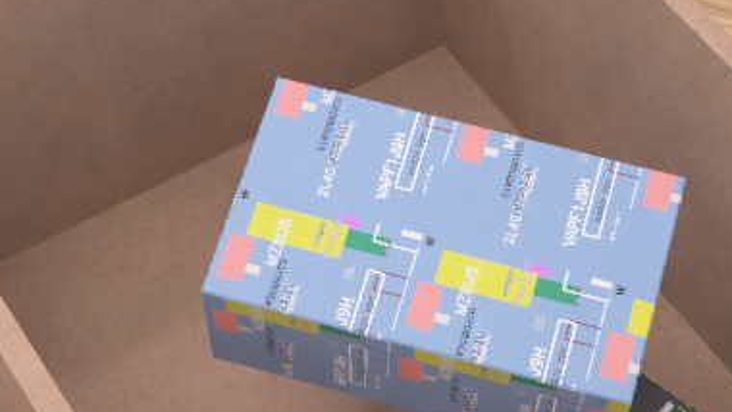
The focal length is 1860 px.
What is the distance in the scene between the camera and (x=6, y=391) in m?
0.678

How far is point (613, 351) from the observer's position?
66.2cm

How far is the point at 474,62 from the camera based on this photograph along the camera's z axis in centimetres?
91.5

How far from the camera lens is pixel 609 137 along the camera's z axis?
0.822 m

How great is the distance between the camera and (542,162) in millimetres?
698

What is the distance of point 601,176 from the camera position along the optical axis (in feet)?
2.282

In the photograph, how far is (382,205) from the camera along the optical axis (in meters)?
0.690
